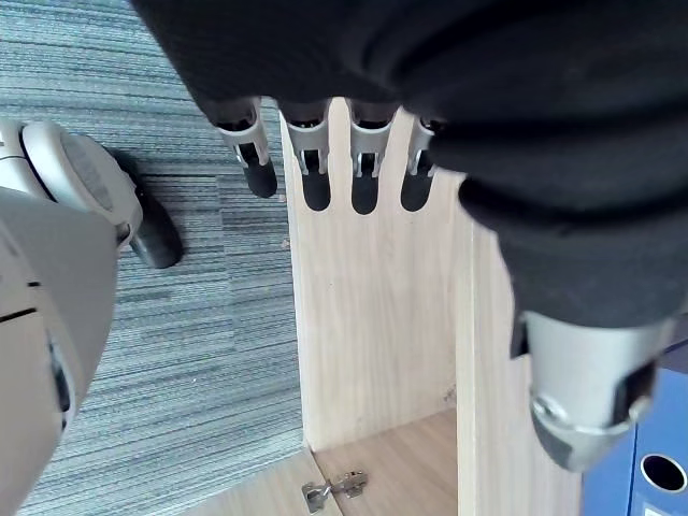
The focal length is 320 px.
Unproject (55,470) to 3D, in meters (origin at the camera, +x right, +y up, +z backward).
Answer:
(-0.458, -0.312, -0.492)

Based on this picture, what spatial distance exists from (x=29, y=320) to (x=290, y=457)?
57.0cm

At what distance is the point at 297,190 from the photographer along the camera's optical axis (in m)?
0.589

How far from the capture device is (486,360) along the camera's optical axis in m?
0.229

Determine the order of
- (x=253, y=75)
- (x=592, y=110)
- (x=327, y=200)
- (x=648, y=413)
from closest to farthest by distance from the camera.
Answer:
(x=592, y=110)
(x=253, y=75)
(x=327, y=200)
(x=648, y=413)

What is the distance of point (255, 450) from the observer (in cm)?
62.5

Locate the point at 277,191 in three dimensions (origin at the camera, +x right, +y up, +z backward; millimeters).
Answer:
(-140, 139, -603)

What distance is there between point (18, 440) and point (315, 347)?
477 mm

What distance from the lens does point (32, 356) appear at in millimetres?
161

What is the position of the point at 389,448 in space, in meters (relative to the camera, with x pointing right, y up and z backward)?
(0.066, -0.335, -0.600)

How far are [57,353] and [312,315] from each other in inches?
17.13

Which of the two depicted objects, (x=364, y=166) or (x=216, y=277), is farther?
(x=216, y=277)

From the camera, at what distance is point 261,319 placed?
0.611 m

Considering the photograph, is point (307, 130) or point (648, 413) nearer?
point (307, 130)

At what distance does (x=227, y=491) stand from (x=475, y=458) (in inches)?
20.66

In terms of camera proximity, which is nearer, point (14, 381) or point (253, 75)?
point (253, 75)

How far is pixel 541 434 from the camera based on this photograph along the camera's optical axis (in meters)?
0.071

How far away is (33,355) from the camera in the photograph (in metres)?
0.162

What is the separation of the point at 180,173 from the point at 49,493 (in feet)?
1.764

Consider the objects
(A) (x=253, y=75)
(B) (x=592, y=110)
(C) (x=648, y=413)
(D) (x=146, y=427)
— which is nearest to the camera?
(B) (x=592, y=110)

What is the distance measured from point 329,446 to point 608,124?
70.5cm

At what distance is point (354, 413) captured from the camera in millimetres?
644

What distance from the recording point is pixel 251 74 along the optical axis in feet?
0.206
